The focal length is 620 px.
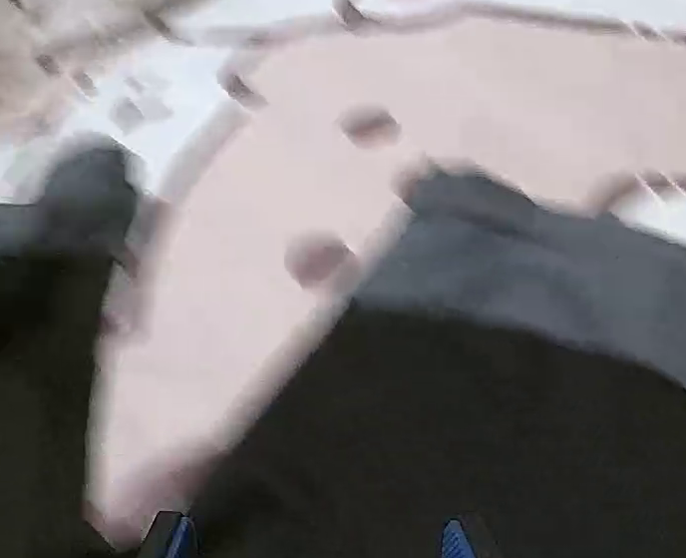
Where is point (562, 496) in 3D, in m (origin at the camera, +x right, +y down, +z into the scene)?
(0.054, 0.051, 0.134)

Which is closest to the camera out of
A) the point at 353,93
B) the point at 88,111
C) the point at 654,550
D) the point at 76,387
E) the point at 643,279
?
the point at 654,550

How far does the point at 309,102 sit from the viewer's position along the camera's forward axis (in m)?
0.29

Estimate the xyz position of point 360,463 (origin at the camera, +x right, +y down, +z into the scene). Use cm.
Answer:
(0.5, 4.9, 15.7)

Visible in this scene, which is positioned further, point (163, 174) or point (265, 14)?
point (265, 14)

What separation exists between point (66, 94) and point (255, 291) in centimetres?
32.1

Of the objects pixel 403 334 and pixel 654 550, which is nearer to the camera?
pixel 654 550

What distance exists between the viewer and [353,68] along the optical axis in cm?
30.5

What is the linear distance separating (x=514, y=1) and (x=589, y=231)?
0.19 metres

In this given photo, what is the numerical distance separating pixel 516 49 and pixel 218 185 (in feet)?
0.52

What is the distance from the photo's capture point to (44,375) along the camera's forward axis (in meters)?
0.22

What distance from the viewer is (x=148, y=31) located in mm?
459

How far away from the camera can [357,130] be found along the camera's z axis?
0.27m

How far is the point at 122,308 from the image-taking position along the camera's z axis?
0.23 meters

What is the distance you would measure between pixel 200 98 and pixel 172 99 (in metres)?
0.03

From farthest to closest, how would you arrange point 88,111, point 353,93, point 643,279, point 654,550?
point 88,111 > point 353,93 > point 643,279 > point 654,550

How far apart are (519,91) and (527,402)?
6.11 inches

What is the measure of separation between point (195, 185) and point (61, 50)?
35.2 centimetres

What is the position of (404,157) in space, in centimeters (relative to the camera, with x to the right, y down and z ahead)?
(2.5, -4.9, 24.2)

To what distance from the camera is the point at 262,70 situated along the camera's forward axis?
33.5 cm

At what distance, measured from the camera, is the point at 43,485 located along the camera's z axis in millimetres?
181

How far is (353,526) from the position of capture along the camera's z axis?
145 millimetres
